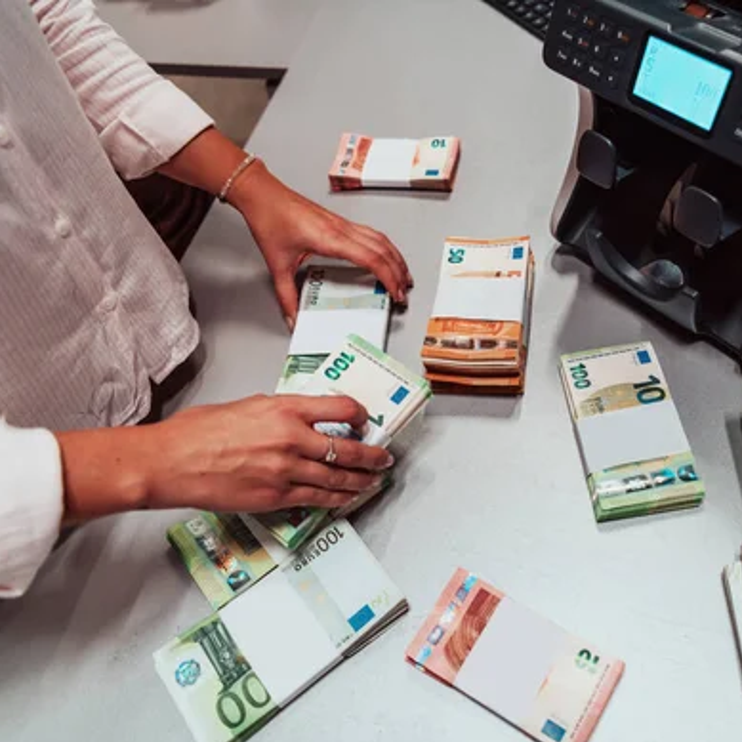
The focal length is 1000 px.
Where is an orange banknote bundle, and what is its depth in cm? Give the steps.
Location: (481, 317)
Edge pixels: (468, 391), (494, 239)
Apparent span = sqrt((494 - 468)**2 + (391 - 239)**2) = 154 px
Physical span ~ 11.4 cm
Distance from the camera = focal length * physical span / apparent span = 1000 * 11.4 / 154 = 74.0 cm
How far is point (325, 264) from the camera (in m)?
0.80
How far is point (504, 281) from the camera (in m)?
0.76
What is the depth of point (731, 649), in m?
0.62
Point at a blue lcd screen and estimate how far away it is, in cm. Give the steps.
Location: (681, 82)
Edge pixels: (643, 60), (720, 105)
Apparent span = sqrt((720 - 643)**2 + (105 - 60)**2) = 89 px
Physical span ~ 5.6 cm
Distance from the camera = focal length * physical span / apparent span = 1000 * 5.6 / 89 = 62.9 cm
